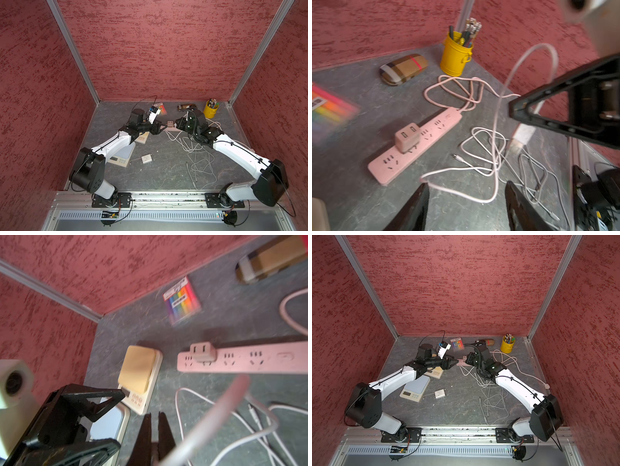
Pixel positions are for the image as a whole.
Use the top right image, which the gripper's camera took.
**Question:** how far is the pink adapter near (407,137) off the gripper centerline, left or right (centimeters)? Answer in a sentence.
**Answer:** The side offset from the fingertips to the pink adapter near (407,137) works out to 10.5 cm left.

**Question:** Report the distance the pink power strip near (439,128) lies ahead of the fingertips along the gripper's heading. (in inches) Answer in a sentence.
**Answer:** The axial distance from the jaws to the pink power strip near (439,128) is 8.2 in.

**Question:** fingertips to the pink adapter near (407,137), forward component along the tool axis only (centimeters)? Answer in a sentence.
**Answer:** The axial distance from the jaws to the pink adapter near (407,137) is 12.4 cm.

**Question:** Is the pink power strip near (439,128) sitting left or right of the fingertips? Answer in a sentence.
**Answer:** With respect to the fingers, the pink power strip near (439,128) is located on the left.

